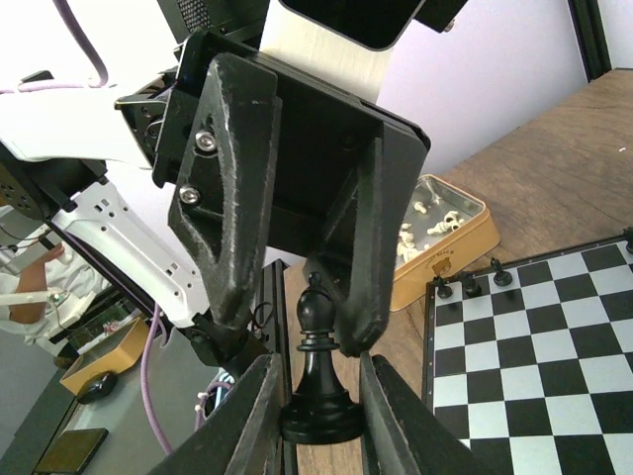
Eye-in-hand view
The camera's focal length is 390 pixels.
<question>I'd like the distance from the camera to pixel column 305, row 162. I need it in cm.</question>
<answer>14.4 cm</answer>
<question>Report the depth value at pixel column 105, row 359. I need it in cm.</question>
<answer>81.8 cm</answer>
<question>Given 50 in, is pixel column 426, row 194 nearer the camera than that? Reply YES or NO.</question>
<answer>YES</answer>
